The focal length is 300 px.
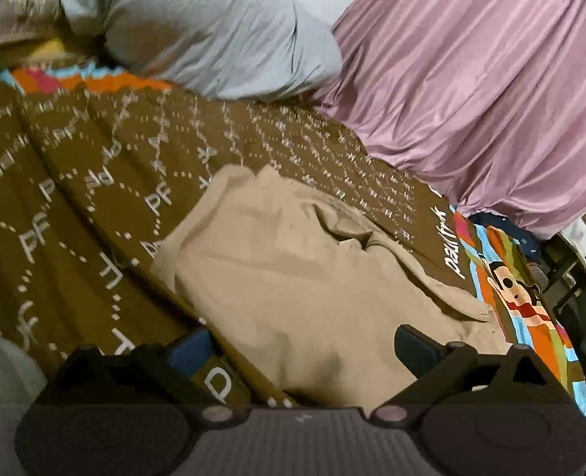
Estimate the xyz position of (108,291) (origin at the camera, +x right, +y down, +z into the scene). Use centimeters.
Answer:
(-11.2, 3.1, 15.2)

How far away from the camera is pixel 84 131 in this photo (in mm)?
273

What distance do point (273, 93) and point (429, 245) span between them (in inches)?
21.74

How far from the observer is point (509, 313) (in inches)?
24.01

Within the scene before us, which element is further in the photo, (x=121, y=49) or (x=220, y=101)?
(x=220, y=101)

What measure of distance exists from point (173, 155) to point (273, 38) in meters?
0.541

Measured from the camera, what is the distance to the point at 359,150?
0.913 meters

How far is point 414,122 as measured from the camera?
1015 mm

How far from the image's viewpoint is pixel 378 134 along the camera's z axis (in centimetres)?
102.8

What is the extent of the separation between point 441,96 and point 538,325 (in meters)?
0.894

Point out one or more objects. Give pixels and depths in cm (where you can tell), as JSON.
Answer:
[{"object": "grey cloth", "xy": [5, 374]}, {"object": "bedspread", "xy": [62, 202], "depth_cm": 17.9}]

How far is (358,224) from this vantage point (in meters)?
0.385

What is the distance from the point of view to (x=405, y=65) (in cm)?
104.6

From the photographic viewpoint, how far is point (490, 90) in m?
0.956

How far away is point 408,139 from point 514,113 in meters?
0.602

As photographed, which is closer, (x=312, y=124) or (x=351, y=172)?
(x=351, y=172)

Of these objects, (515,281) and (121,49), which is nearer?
(121,49)

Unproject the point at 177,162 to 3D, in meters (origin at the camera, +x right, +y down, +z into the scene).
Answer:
(-0.141, -0.093, 0.334)
